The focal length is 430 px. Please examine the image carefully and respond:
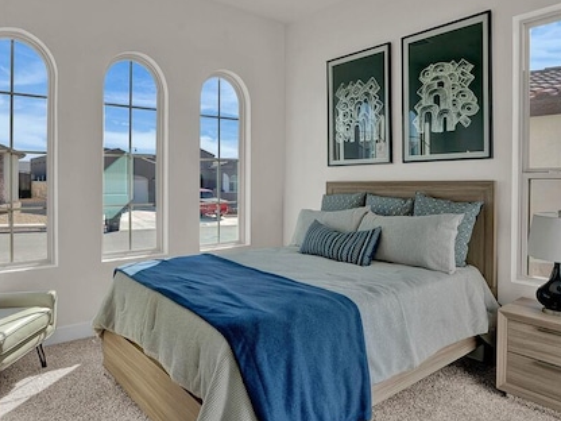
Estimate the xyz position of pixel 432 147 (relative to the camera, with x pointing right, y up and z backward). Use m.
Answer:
(1.20, 0.50, -3.35)

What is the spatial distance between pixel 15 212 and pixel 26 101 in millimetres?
862

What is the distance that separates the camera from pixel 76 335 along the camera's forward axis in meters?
3.51

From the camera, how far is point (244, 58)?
14.2 feet

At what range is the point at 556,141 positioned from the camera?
2.75m

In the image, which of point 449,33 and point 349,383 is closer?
point 349,383

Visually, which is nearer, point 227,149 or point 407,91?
point 407,91

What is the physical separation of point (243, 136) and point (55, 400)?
9.36 feet

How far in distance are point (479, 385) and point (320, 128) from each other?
8.60 feet

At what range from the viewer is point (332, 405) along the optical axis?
1951mm

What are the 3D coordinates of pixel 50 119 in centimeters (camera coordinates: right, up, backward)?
(-182, 73, -339)

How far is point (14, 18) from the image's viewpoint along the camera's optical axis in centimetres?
309

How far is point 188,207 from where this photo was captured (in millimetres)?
4034

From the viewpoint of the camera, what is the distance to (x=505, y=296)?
2955mm

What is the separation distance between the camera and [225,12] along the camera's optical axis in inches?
163

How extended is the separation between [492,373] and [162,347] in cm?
217

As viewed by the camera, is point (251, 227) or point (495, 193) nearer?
point (495, 193)

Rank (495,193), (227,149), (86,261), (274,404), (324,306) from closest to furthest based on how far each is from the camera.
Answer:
(274,404) < (324,306) < (495,193) < (86,261) < (227,149)

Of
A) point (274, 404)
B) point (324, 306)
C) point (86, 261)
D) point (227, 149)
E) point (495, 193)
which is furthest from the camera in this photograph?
point (227, 149)

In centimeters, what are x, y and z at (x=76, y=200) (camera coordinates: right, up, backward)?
(-163, 9, -345)

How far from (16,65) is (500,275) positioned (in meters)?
3.89

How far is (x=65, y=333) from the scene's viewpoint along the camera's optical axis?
136 inches

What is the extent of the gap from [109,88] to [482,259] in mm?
3274
